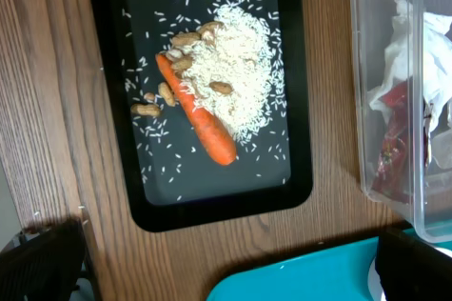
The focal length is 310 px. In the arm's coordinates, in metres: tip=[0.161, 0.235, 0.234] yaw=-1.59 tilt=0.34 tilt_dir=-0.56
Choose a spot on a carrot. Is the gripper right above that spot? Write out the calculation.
Carrot: pixel (216, 140)
Going straight down, the gripper lands at: (189, 125)
Offset right in the image ≈ 0.025 m
Offset up in the image ≈ -0.012 m
Image right, in the arm's axes = (cos(yaw), sin(yaw)) = (cos(-1.59), sin(-1.59)) = (-0.019, -1.000)
Image up, in the arm's axes = (-sin(yaw), cos(yaw)) = (1.000, -0.019)
Move = offset right * image right + offset up * image up = 0.025 * (-0.019, -1.000) + (-0.012) * (1.000, -0.019) = (-0.012, -0.025) m
New position = tip + move = (0.161, 0.235) + (-0.012, -0.025) = (0.149, 0.210) m
Distance to move = sqrt((-0.012)^2 + (-0.025)^2) = 0.028 m
Lined up (within 0.02 m)? 0.028 >= 0.02, so no
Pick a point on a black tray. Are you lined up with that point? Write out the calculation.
Black tray: pixel (212, 192)
Going straight down, the gripper lands at: (189, 125)
Offset right in the image ≈ 0.024 m
Offset up in the image ≈ -0.076 m
Image right, in the arm's axes = (cos(yaw), sin(yaw)) = (cos(-1.59), sin(-1.59)) = (-0.019, -1.000)
Image up, in the arm's axes = (-sin(yaw), cos(yaw)) = (1.000, -0.019)
Move = offset right * image right + offset up * image up = 0.024 * (-0.019, -1.000) + (-0.076) * (1.000, -0.019) = (-0.076, -0.023) m
New position = tip + move = (0.161, 0.235) + (-0.076, -0.023) = (0.085, 0.212) m
Distance to move = sqrt((-0.076)^2 + (-0.023)^2) = 0.079 m
Lined up (within 0.02 m)? 0.079 >= 0.02, so no
